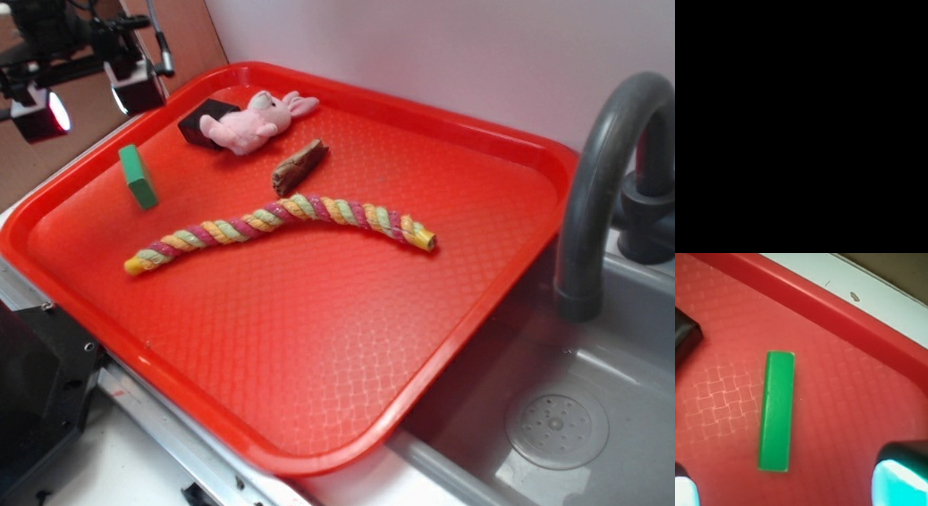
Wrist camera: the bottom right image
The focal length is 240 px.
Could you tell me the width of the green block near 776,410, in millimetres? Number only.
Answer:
16
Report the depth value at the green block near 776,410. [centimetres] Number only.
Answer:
12.7
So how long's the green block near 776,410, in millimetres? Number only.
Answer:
64
